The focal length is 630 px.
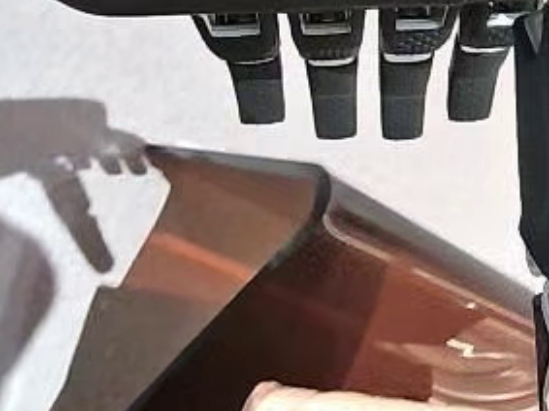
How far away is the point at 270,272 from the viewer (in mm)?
290

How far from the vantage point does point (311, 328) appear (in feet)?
1.11

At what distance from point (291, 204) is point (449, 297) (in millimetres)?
109

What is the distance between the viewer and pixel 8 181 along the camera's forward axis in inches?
19.15

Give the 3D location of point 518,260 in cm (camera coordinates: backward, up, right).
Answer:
(-74.4, -7.0, 30.6)

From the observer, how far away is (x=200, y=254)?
0.55 m

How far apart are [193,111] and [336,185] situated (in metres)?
0.30

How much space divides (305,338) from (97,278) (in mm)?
228

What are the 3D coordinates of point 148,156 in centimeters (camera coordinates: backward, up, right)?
(-53.4, 4.1, -10.0)

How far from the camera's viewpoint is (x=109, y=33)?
522mm

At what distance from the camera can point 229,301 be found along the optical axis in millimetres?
306

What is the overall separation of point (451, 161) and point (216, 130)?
28.8 centimetres

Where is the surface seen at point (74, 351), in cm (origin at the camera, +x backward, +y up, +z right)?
(-50.3, -10.9, -14.5)

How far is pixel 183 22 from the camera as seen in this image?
1.806 feet

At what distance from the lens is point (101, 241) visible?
20.28 inches

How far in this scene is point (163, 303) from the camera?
1.757ft
